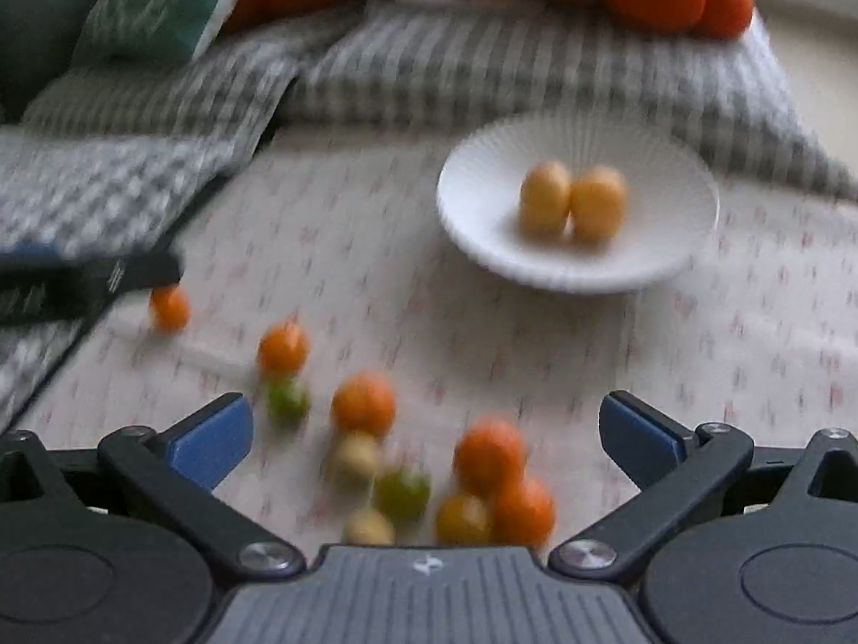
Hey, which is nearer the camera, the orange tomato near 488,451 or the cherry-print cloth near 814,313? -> The orange tomato
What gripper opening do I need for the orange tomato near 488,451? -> 4.0 centimeters
